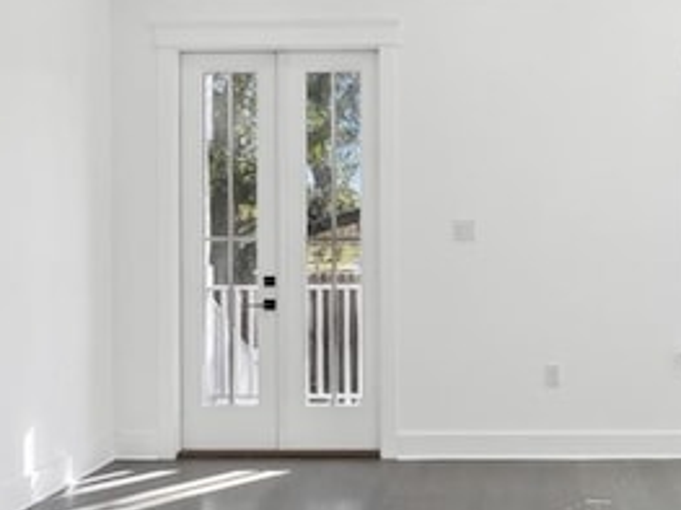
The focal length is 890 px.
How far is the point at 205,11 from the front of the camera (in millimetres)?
4913

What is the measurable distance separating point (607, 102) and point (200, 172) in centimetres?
221

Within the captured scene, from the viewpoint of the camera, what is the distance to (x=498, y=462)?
461 cm

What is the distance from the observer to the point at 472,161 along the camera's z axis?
15.2 ft

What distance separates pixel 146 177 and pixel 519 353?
2199 millimetres

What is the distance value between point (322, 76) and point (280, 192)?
67cm

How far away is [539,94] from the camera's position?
4.55 metres

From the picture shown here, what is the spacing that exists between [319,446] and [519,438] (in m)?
1.08

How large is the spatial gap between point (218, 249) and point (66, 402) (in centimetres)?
104

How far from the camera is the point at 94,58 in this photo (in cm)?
489

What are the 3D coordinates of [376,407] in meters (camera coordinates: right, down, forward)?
(0.22, 0.81, 4.87)

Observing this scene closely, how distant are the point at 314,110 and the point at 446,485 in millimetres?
2081

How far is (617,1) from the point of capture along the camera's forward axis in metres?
4.45

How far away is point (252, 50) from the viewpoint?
16.1 ft

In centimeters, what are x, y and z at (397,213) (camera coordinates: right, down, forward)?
(31, -22, 473)

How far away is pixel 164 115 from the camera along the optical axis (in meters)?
4.99

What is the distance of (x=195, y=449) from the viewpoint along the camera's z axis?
511 cm

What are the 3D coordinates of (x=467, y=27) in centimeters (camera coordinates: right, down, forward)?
(67, -121, 462)
